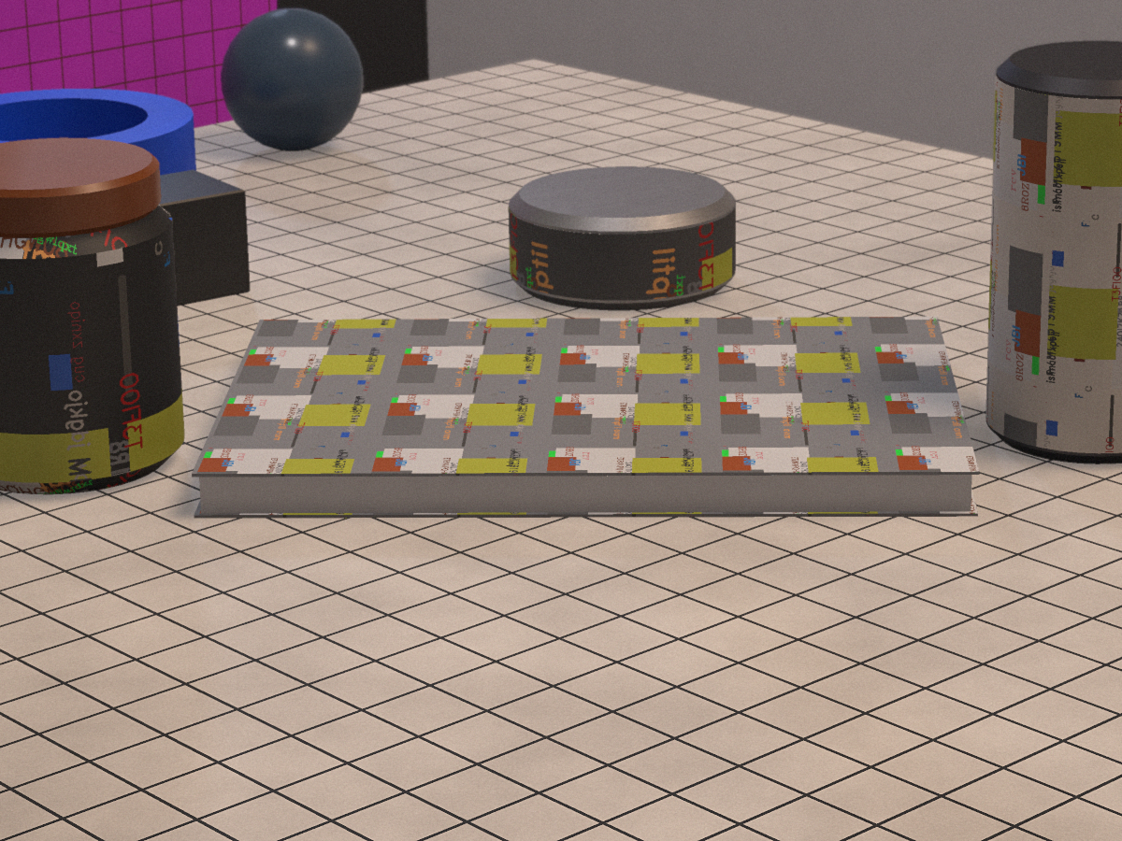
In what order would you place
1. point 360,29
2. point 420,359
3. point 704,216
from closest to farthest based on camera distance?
point 420,359 < point 704,216 < point 360,29

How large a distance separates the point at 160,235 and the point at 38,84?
0.71 metres

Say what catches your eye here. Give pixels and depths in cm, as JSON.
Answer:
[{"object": "book", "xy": [591, 420], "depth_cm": 97.7}]

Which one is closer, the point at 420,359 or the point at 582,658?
the point at 582,658

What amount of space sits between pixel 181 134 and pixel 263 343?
18.8 cm

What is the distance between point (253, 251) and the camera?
122.4cm

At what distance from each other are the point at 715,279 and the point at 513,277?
0.08 m

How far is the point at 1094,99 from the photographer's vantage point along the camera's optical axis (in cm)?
93.2

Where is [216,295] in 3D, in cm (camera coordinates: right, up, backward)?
(-12.8, 4.7, -116.1)

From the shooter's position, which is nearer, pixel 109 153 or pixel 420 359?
pixel 109 153

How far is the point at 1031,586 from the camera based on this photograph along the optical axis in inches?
34.50

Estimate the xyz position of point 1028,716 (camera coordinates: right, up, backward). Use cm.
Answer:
(11.9, -7.5, -79.2)

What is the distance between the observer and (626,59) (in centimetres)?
443.5

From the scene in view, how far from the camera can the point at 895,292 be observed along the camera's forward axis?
1155 mm

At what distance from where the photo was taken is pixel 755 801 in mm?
748

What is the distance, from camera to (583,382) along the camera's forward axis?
3.323ft

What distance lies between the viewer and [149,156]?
0.97 m
